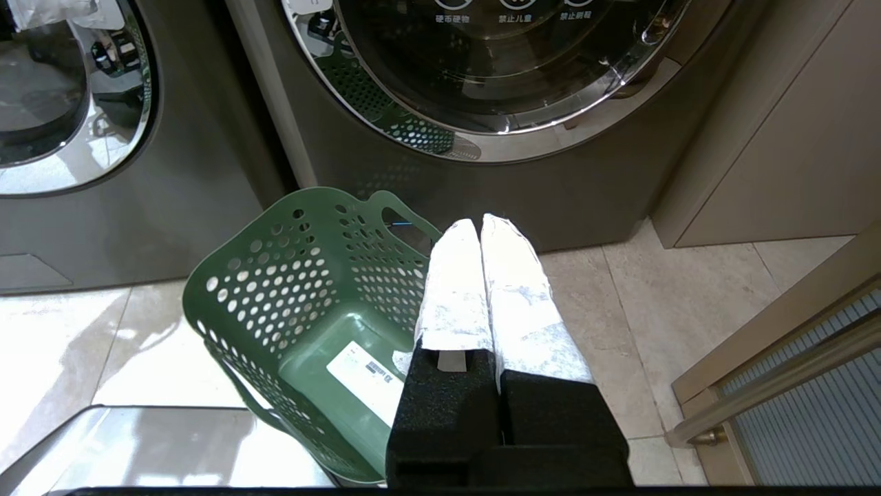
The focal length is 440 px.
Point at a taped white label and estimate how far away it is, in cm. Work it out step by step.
Pixel: (372, 383)
Edge pixels: (357, 397), (384, 367)
Size in the image = √((384 - 357)² + (397 - 367)²) = 40 px
Physical size ≈ 6.8 cm
Distance from the camera = focal length · physical size / size in the image = 440 · 6.8 / 40 = 74.8 cm
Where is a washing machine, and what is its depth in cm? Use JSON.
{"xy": [512, 109], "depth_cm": 61.4}
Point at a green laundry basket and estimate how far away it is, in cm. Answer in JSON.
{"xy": [304, 293], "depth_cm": 75.3}
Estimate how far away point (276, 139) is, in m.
0.703
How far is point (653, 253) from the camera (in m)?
0.922
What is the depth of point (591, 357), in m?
0.802
